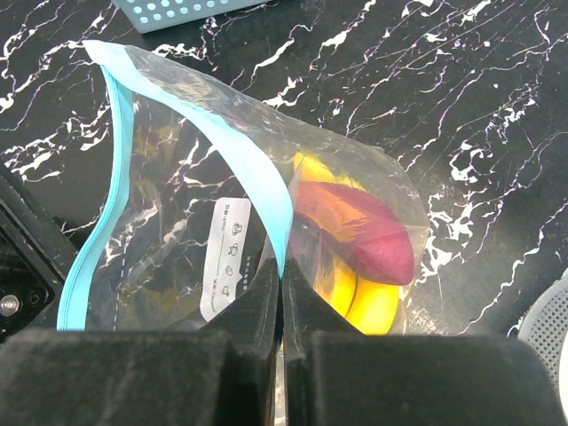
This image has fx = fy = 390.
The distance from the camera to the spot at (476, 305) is 33.9 cm.
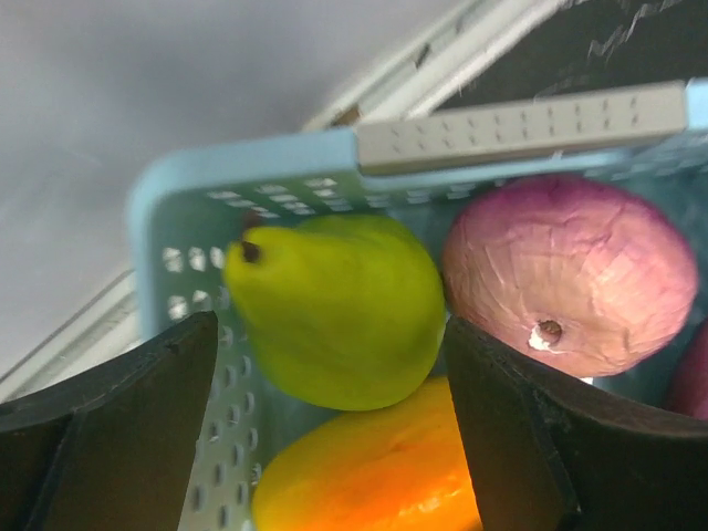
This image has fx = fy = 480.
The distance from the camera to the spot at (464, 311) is 16.3 cm.
